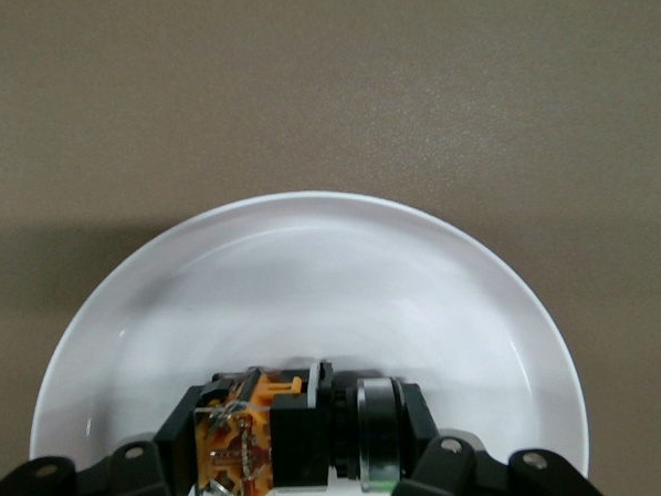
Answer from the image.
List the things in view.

White plate, orange and black part, black gripper fingers, brownish surface

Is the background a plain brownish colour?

Yes, the background is plain and brownish.

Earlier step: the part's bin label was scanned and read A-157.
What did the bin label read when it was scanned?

A-157

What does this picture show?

A black gripper holds an orange and black part with a silver ring over a white plate on a brownish surface.

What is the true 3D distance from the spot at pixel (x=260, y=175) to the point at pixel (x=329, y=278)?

4.3 centimetres

